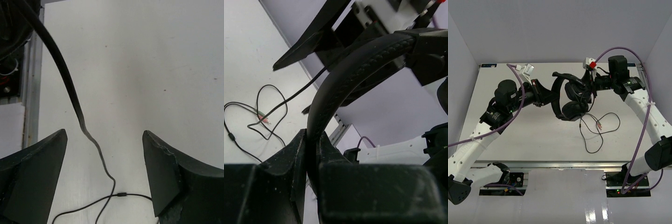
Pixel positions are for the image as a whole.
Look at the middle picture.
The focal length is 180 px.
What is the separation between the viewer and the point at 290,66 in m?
0.699

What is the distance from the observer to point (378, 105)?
2.577 ft

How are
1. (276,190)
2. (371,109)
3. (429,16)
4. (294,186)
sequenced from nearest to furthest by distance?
(276,190) → (294,186) → (429,16) → (371,109)

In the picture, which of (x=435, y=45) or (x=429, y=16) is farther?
(x=429, y=16)

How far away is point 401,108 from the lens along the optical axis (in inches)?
29.68

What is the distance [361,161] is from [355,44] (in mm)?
394

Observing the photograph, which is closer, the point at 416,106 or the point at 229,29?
the point at 229,29

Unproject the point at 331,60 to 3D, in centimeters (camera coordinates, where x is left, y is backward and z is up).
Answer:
(0.7, -26.3, 7.3)

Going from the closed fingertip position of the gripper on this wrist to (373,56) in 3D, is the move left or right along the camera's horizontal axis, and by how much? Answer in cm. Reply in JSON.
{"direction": "right", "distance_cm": 3.7}

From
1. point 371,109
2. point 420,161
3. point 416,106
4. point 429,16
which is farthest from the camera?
point 371,109

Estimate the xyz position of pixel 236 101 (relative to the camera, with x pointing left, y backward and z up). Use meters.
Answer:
(0.272, -0.476, 0.029)

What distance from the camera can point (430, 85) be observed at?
1.007 feet

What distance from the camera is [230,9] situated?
57.7 centimetres

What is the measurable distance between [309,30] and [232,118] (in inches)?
13.75

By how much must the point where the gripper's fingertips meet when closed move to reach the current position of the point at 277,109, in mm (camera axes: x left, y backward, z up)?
(170, -428, 26)

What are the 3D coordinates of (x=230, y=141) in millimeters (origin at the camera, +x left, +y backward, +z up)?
(259, -426, -73)

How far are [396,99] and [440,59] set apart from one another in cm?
48.9

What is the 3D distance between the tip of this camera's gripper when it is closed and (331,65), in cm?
14.6

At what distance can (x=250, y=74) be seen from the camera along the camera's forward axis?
1.790 ft

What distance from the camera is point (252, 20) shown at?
63.7cm

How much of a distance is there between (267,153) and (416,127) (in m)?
0.582

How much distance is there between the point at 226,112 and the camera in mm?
443

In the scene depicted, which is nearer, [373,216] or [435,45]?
[373,216]

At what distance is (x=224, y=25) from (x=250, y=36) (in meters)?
0.085

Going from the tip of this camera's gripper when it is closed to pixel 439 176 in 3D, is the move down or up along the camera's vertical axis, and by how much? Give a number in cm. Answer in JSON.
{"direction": "down", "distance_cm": 3.5}

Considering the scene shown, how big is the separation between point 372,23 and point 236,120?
41.0 centimetres

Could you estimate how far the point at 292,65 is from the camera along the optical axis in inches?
28.16
